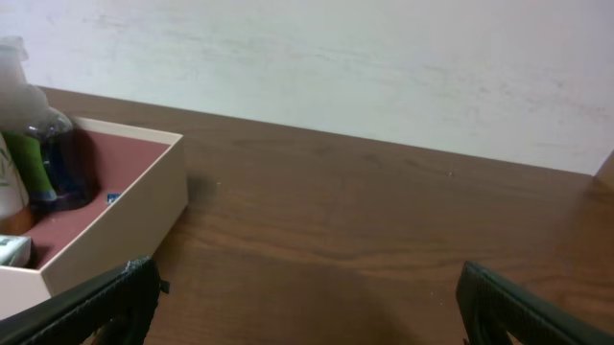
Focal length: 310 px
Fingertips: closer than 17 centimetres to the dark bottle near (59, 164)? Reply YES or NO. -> NO.
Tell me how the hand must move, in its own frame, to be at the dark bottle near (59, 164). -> 9.9 inches left, 2.1 inches down, 8.5 inches forward.
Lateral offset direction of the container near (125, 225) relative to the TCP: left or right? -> Left.
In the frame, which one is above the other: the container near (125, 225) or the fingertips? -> The container near (125, 225).
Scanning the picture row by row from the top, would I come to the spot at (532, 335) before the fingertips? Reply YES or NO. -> NO.
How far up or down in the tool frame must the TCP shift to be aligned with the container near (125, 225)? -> 2.9 inches down.
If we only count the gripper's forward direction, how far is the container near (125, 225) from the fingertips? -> 5.4 inches.
